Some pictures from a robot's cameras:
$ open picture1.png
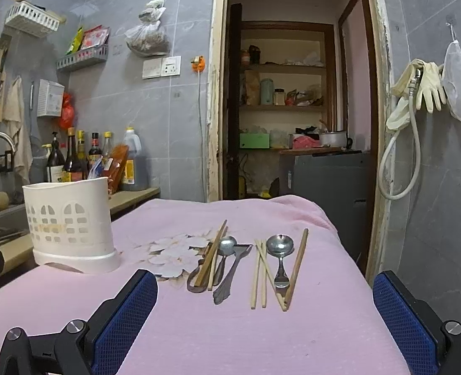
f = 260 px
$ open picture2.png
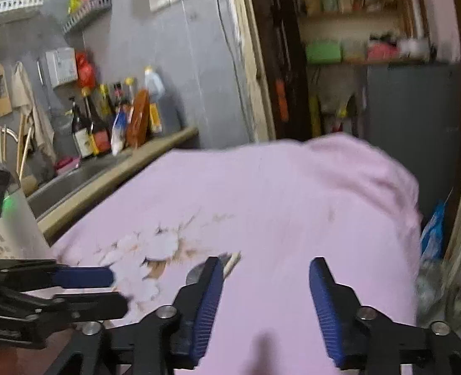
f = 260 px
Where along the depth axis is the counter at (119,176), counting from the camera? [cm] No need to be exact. 60
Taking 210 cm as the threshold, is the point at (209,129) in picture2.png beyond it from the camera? no
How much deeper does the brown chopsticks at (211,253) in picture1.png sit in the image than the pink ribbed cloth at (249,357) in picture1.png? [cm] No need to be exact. 20
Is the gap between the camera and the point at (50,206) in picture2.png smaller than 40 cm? no
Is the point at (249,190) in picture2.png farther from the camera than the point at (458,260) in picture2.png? no
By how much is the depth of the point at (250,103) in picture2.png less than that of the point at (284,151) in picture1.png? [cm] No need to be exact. 84
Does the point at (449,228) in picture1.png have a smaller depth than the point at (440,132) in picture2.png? yes
